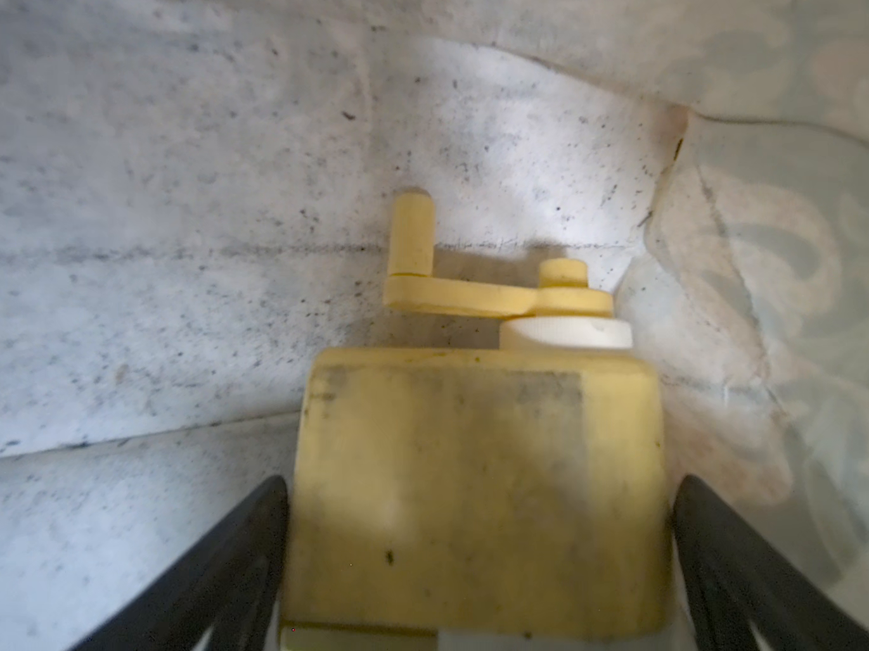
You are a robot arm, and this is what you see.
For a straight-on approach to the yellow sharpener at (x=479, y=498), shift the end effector 0.1 cm to the right and 0.8 cm up.
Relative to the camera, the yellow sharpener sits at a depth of 8.9 cm.
